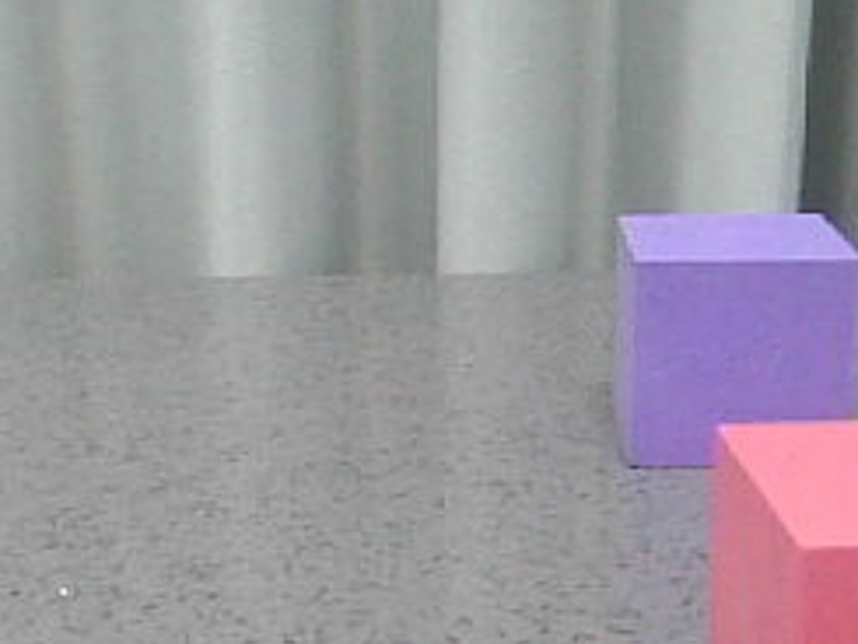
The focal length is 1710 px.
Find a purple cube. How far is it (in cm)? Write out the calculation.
Position in the image: (737, 302)
Edge pixels: (621, 339), (856, 339)
Apparent size = 856 - 621 = 235 px
Physical size ≈ 6.3 cm
Distance from the camera = focal length · physical size / apparent size = 1710 · 6.3 / 235 = 45.8 cm
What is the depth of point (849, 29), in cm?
69.7
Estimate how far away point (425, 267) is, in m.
0.732
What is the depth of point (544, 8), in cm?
67.9
